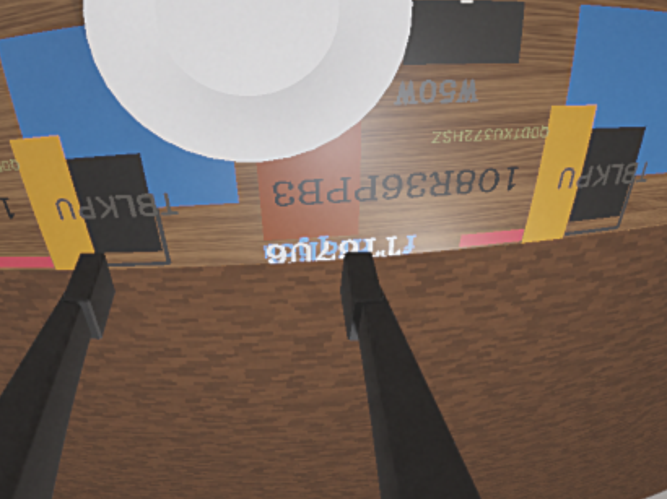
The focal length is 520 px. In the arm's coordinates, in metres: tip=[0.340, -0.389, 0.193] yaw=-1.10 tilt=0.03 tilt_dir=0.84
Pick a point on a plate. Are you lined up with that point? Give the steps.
Plate: at (248, 4)
Spot straight below the gripper: (251, 21)
Error right in the picture ≈ -0.002 m
Error up in the picture ≈ 0.011 m
Picture right, in the arm's axes = (cos(yaw), sin(yaw)) = (cos(-1.10), sin(-1.10)) = (0.454, -0.891)
Picture up, in the arm's axes = (-sin(yaw), cos(yaw)) = (0.891, 0.454)
Move = error right × picture right + error up × picture up = -0.002 × (0.454, -0.891) + 0.011 × (0.891, 0.454) = (0.009, 0.007) m
Goal = tip + move = (0.340, -0.389) + (0.009, 0.007) = (0.349, -0.382) m
Length of the move = √(0.009² + 0.007²) = 0.011 m
Lined up (within 0.02 m)? 0.011 < 0.02, so yes
